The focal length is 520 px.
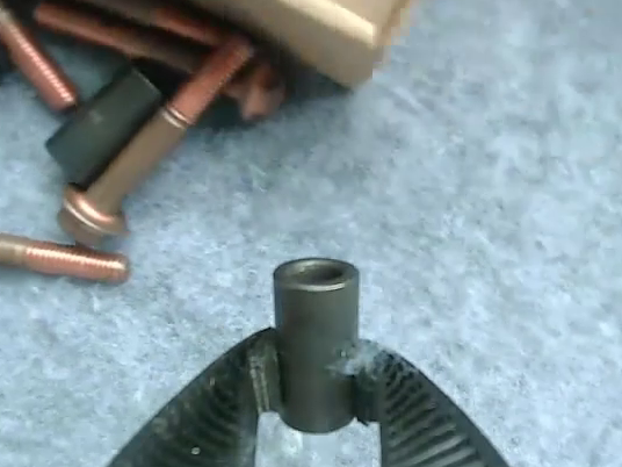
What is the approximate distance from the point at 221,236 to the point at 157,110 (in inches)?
1.64

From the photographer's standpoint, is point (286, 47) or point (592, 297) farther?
point (592, 297)

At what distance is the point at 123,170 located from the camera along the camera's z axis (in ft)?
0.499

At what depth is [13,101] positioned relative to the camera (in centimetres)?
16.5

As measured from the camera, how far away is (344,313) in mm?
107

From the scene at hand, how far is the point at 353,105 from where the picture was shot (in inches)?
6.41

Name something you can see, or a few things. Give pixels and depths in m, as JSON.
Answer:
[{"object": "table", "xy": [521, 203], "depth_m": 0.164}, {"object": "sleeve", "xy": [315, 321], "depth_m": 0.105}, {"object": "bolts", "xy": [156, 145], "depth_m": 0.150}, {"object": "box", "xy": [313, 19], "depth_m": 0.113}]

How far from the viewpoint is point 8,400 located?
0.174 metres

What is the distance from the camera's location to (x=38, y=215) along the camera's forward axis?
168 millimetres

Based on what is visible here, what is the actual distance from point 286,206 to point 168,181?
0.037 m

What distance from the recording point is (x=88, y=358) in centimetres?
17.2

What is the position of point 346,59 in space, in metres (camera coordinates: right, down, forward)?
(0.009, -0.043, 0.130)

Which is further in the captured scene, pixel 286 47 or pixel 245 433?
pixel 286 47

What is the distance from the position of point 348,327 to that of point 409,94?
85mm

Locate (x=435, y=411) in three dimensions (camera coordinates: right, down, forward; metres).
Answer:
(0.024, 0.034, 0.097)

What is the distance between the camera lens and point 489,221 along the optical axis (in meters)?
0.165

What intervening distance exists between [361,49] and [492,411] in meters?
0.125

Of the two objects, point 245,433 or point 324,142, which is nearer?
point 245,433
